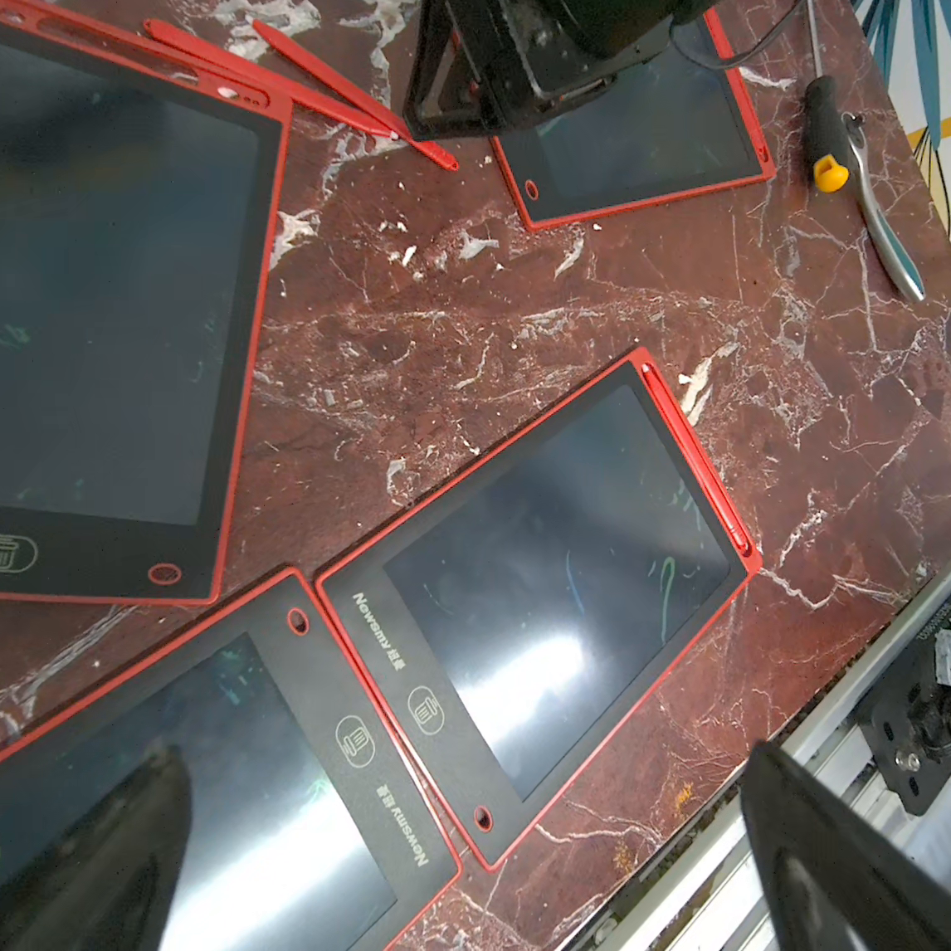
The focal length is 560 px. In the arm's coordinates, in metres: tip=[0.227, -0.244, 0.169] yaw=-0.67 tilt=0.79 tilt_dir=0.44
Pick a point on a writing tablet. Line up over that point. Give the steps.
Writing tablet: at (209, 811)
Spot straight below the gripper: (313, 659)
Gap right in the image ≈ -0.035 m
Gap up in the image ≈ -0.049 m
Image right, in the arm's axes = (cos(yaw), sin(yaw)) = (cos(-0.67), sin(-0.67)) = (0.784, -0.621)
Image up, in the arm's axes = (-sin(yaw), cos(yaw)) = (0.621, 0.784)
Move = gap right · image right + gap up · image up = -0.035 · (0.784, -0.621) + (-0.049) · (0.621, 0.784) = (-0.058, -0.017) m
Goal = tip + move = (0.227, -0.244) + (-0.058, -0.017) = (0.169, -0.261) m
Length of the move = √((-0.058)² + (-0.017)²) = 0.060 m
Lined up before the move (within 0.02 m)? 0.060 ≥ 0.02, so no
